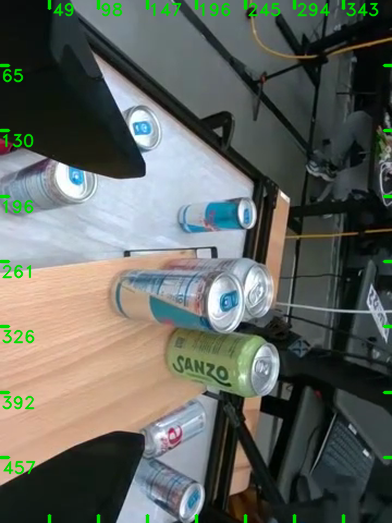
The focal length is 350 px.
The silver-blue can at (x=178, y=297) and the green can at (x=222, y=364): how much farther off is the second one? roughly 59 millimetres
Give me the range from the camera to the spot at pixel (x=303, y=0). roughly 2881 millimetres
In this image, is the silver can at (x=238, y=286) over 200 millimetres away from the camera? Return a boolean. true
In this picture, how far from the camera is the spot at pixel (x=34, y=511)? roughly 73 millimetres
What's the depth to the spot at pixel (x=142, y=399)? roughly 399 millimetres
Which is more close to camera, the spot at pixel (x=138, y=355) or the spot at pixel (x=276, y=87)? the spot at pixel (x=138, y=355)
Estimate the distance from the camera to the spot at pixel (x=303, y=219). roughly 2736 millimetres
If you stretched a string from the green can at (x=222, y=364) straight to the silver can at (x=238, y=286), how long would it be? roughly 101 millimetres
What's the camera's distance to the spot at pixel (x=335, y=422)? roughly 970 millimetres
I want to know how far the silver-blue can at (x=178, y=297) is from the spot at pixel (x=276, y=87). roughly 2689 millimetres
